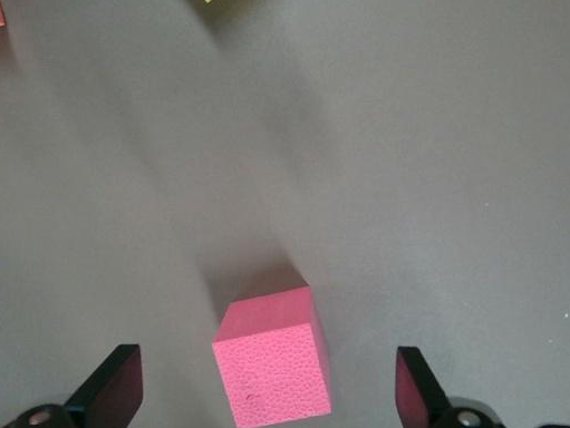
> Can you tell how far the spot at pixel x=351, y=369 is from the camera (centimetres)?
Depth: 32.1 centimetres.
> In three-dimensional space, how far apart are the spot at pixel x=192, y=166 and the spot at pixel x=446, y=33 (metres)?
Around 0.190 metres.
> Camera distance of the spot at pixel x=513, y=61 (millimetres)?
Its depth is about 275 millimetres.
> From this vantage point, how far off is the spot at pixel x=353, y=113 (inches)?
11.3 inches, roughly.
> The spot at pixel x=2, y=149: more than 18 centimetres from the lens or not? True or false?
True.
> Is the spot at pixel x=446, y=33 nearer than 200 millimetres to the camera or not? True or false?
False.
